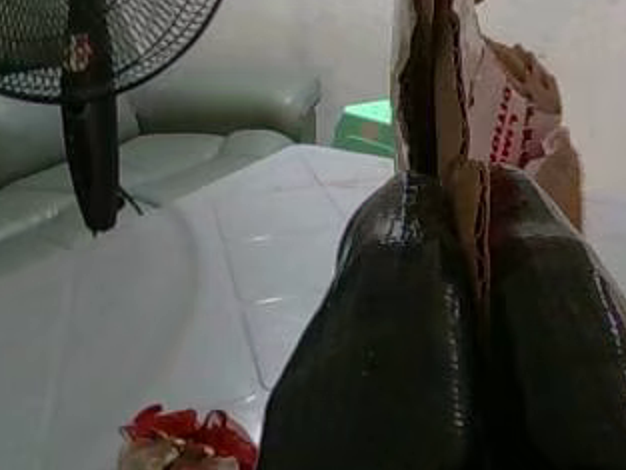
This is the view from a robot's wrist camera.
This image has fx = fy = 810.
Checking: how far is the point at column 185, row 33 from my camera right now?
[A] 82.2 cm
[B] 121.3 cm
[A] 82.2 cm

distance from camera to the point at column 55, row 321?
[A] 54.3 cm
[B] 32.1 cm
[A] 54.3 cm

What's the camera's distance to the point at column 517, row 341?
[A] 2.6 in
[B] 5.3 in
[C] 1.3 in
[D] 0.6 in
[A] 2.6 in

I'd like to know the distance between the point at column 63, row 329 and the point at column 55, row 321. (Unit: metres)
0.015 m

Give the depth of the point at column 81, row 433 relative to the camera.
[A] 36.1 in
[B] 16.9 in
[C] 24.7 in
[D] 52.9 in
[B] 16.9 in

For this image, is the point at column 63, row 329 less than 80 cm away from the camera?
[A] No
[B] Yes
[B] Yes

